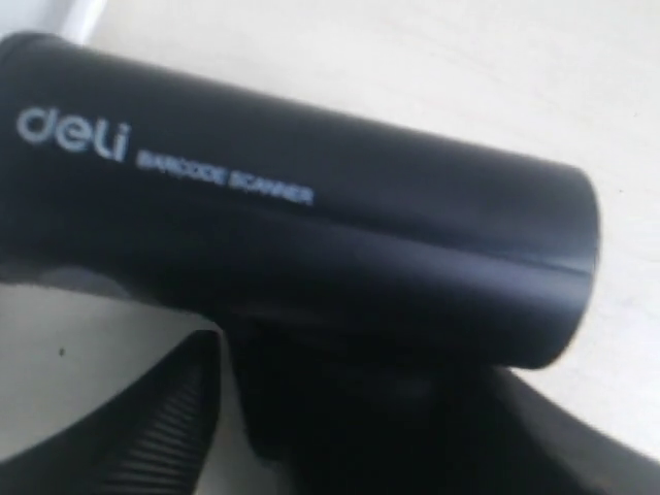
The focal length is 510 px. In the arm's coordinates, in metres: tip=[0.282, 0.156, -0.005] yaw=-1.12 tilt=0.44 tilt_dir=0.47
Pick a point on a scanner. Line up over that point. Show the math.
Scanner: at (309, 206)
Spot straight below the gripper: (335, 369)
Error right in the image ≈ -0.006 m
Error up in the image ≈ 0.033 m
Image right, in the arm's axes = (cos(yaw), sin(yaw)) = (cos(-1.12), sin(-1.12)) = (0.436, -0.900)
Image up, in the arm's axes = (-sin(yaw), cos(yaw)) = (0.900, 0.436)
Move = error right · image right + error up · image up = -0.006 · (0.436, -0.900) + 0.033 · (0.900, 0.436) = (0.027, 0.020) m
Goal = tip + move = (0.282, 0.156) + (0.027, 0.020) = (0.309, 0.176) m
Length of the move = √(0.027² + 0.020²) = 0.034 m
Lined up to begin with (within 0.02 m)? 0.034 ≥ 0.02, so no
